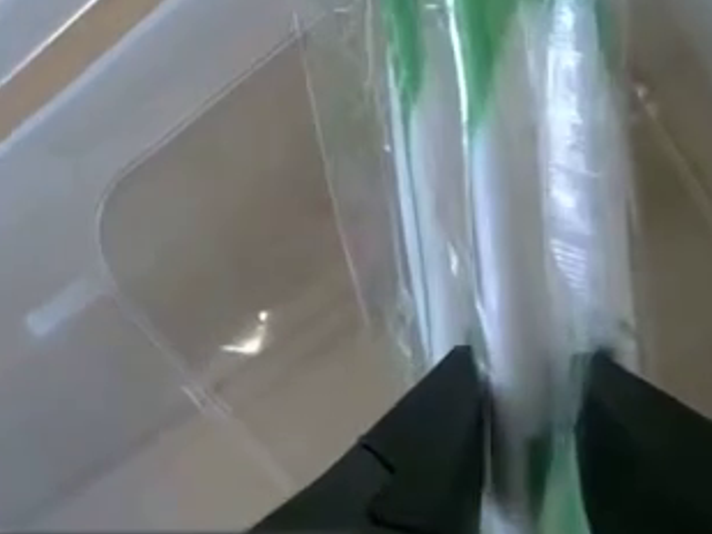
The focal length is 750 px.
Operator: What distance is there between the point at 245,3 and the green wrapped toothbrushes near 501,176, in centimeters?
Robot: 7.3
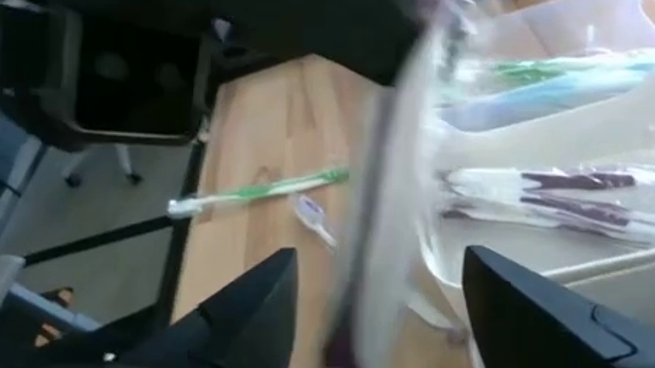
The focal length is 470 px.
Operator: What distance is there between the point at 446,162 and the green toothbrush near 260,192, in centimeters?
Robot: 19.4
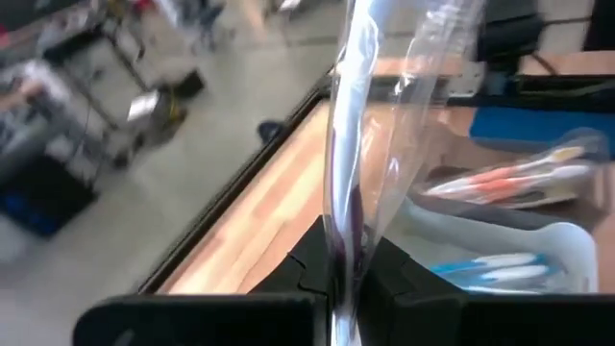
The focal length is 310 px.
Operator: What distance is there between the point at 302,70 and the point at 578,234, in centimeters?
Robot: 287.6
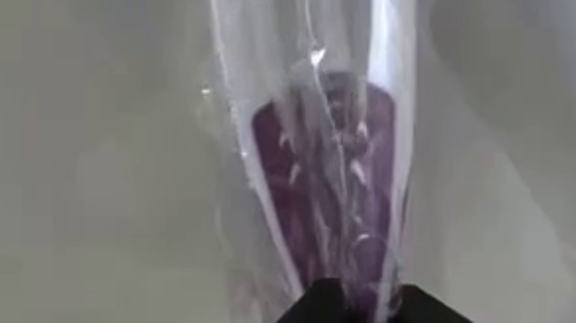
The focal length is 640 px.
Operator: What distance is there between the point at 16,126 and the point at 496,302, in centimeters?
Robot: 13.1
